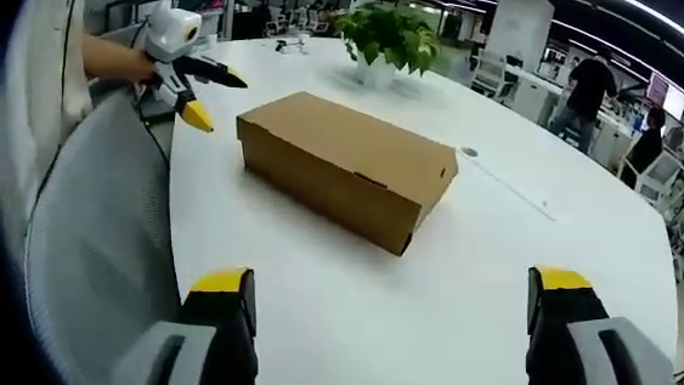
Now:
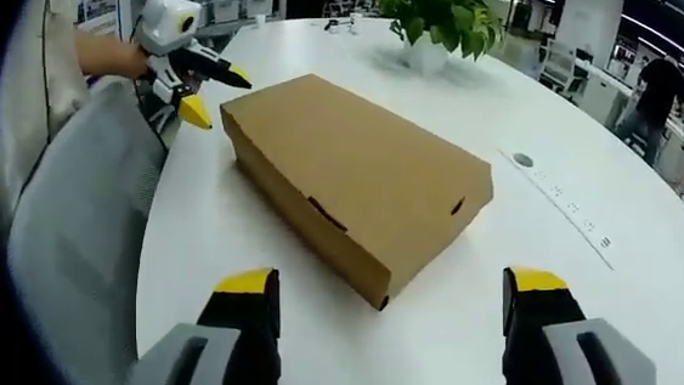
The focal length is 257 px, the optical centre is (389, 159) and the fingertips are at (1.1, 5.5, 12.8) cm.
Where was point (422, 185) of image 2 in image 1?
[418, 162]
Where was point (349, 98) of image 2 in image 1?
[339, 108]
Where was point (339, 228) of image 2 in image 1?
[381, 190]
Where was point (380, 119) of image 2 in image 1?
[368, 121]
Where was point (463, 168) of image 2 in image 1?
[436, 151]
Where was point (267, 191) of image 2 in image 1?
[287, 185]
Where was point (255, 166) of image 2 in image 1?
[278, 163]
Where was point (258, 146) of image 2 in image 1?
[286, 141]
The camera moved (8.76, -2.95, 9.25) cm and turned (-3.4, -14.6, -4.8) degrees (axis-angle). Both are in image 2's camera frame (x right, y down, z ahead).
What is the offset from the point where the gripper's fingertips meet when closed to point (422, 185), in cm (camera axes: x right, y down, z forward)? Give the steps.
In image 1: (418, 162)
Lens distortion: small
Without the rotation = (418, 162) rotated by (3.4, 14.6, 4.8) degrees = (488, 152)
Disparity in x = 488 - 422 = 66 px
Pixels from centre = 488 - 389 = 99 px
Depth = (focal length * move right - pixels from centre * move ahead) / disparity = (257 * 8.76 - 99 * 9.25) / 66 = (2251.32 - 915.75) / 66 = 1335.57 / 66 = 20.2 cm
Right of the camera = (x - centre x) * depth / focal length = (422 - 389) * 20.2 / 257 = 2.6 cm
Down from the camera = (y - centre y) * depth / focal length = (185 - 159) * 20.2 / 257 = 2.0 cm
Offset = (right, down, depth) - fingertips = (2.6, 2.0, 20.2) - (1.1, 5.5, 12.8) = (1.5, -3.5, 7.4) cm
If I closed now, would that point be between the fingertips? no
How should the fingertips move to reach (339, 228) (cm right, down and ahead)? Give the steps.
In image 1: (381, 190)
Lens distortion: small
Without the rotation = (381, 190) rotated by (3.4, 14.6, 4.8) degrees = (445, 177)
Disparity in x = 445 - 339 = 106 px
Pixels from centre = 445 - 389 = 56 px
Depth = (focal length * move right - pixels from centre * move ahead) / disparity = (257 * 8.76 - 56 * 9.25) / 106 = (2251.32 - 518) / 106 = 1733.32 / 106 = 16.4 cm
Right of the camera: about -3.3 cm
Down from the camera: about 4.6 cm
Offset = (right, down, depth) - fingertips = (-3.3, 4.6, 16.4) - (1.1, 5.5, 12.8) = (-4.4, -0.9, 3.6) cm
If I closed now, would that point be between the fingertips? no
